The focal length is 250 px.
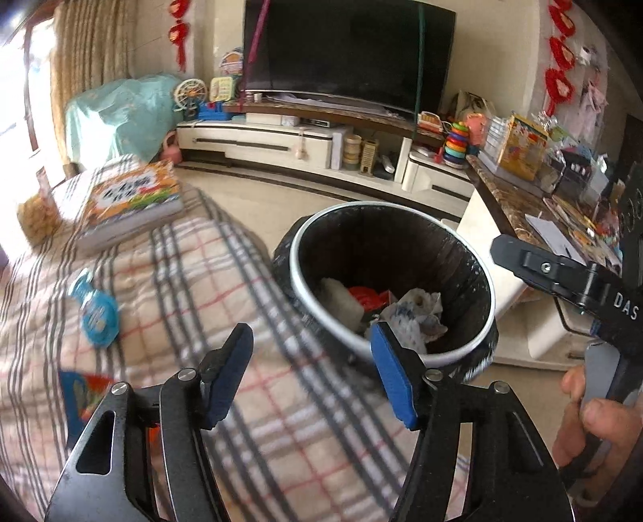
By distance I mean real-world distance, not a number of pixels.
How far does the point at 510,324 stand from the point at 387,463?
822 mm

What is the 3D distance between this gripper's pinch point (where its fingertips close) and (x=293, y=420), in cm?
6.5

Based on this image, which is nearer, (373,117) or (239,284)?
(239,284)

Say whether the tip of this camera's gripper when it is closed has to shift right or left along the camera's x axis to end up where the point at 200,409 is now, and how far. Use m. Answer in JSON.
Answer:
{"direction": "left", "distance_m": 0.033}

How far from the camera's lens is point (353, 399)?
14.4 cm

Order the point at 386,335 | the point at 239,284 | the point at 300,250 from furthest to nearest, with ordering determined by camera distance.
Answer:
the point at 300,250 → the point at 239,284 → the point at 386,335

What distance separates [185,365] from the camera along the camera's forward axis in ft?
0.51

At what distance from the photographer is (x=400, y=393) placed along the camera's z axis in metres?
0.07

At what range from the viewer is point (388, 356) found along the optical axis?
9.0 centimetres

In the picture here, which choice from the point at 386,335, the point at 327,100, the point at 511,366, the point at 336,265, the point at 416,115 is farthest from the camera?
the point at 327,100

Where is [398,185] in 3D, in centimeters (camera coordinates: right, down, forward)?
(47.4, -42.3, 122.4)

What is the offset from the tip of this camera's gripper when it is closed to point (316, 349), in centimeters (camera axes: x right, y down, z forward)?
(0.5, 2.3, 3.2)

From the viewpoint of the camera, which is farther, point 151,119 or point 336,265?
point 151,119

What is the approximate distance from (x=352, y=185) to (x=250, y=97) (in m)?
0.87

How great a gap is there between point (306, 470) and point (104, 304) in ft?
0.67

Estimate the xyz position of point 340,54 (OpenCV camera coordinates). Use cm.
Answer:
(17.0, -113.3, 97.7)

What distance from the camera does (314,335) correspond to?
16.6 cm

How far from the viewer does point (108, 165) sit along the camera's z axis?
0.42m

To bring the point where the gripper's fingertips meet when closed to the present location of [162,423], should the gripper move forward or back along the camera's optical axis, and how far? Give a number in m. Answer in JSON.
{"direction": "back", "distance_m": 0.082}

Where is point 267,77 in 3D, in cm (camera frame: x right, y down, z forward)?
(-25.8, -114.4, 118.9)

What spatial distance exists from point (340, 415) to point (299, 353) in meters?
0.05

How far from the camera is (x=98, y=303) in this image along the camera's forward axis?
0.517ft

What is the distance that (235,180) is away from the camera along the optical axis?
1.40 metres

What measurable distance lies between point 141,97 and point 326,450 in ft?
6.89

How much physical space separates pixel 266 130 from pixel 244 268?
1306mm

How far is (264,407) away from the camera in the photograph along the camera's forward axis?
14.2cm

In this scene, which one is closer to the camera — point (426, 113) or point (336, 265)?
point (336, 265)
